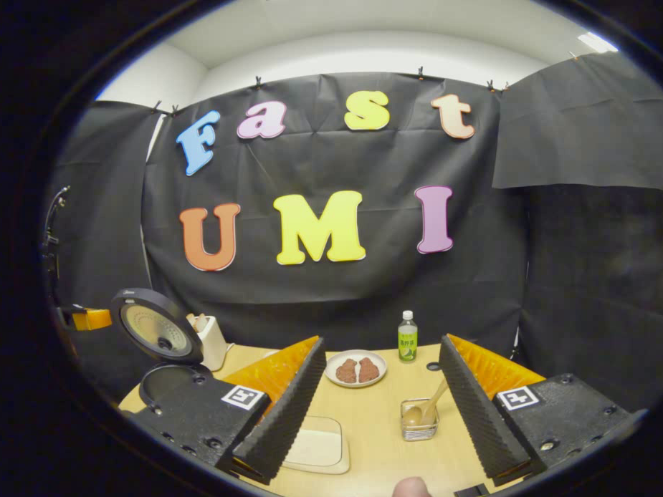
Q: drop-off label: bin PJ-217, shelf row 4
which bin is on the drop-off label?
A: The label says bin PJ-217.
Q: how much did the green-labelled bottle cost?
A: Can't tell from a photo.
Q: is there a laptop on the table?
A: No, no laptop there.
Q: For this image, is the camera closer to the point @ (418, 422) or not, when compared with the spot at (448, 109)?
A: Yep.
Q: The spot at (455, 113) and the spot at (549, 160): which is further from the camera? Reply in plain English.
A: Of the spot at (455, 113) and the spot at (549, 160), the one farther from the camera is the spot at (455, 113).
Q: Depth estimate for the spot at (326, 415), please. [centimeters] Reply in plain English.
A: In camera coordinates, the spot at (326, 415) has a depth of 45.2 cm.
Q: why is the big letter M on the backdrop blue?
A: It's not blue, the M is yellow.
